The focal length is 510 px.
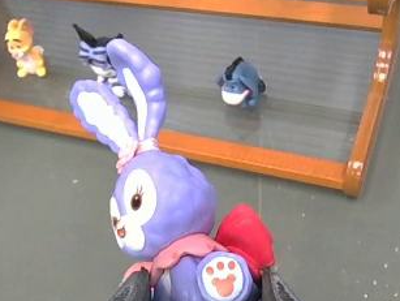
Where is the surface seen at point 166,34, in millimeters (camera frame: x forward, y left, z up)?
(528, 33, 114)

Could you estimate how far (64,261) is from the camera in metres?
0.407

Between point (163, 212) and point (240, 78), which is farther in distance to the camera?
point (240, 78)

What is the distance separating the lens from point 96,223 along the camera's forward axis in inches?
16.59

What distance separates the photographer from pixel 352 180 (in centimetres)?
35.8

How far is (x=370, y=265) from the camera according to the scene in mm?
351

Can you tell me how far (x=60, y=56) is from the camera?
54.2 cm

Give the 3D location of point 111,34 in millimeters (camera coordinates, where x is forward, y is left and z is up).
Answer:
(545, 90, 117)

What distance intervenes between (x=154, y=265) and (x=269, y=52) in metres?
0.380

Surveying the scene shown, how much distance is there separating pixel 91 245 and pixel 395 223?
23.6 centimetres

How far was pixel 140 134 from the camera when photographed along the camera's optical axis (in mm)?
155

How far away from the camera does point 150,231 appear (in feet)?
0.441

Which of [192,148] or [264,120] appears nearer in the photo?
[192,148]

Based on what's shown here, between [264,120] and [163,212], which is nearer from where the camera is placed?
[163,212]

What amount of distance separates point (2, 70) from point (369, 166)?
0.381 m

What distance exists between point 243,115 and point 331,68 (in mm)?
91

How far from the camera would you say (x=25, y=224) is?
0.436m

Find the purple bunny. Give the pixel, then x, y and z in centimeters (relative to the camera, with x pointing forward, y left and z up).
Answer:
(178,223), at (13.4, 0.6, -1.9)
